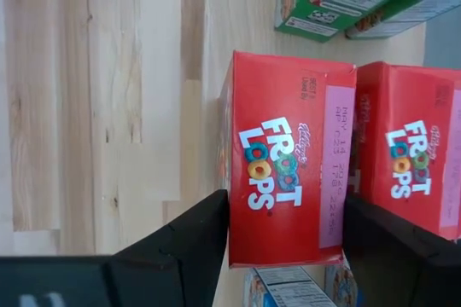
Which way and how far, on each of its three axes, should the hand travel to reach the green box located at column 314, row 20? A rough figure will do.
3 cm right, 8 cm up and 11 cm forward to reach the green box located at column 314, row 20.

